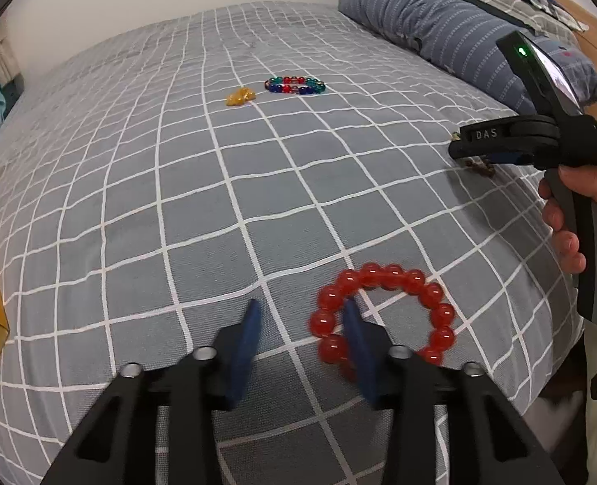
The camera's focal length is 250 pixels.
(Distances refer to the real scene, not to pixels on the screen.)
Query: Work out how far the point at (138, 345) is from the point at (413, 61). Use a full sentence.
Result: A straight line from the point at (138, 345) to the point at (413, 61) would be 71.4 cm long.
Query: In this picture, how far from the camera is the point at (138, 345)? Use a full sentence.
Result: The point at (138, 345) appears at a camera distance of 10.5 cm.
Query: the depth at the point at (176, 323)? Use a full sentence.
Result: Along the camera's viewing axis, the point at (176, 323) is 11.3 cm out.
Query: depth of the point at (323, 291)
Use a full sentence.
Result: From the lens, the point at (323, 291) is about 12.5 cm away.
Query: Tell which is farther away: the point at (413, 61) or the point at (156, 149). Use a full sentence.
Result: Depth comparison of the point at (413, 61) and the point at (156, 149): the farther is the point at (413, 61).
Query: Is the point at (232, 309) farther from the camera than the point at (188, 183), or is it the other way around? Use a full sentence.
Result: Of the point at (232, 309) and the point at (188, 183), the camera is farther from the point at (188, 183).
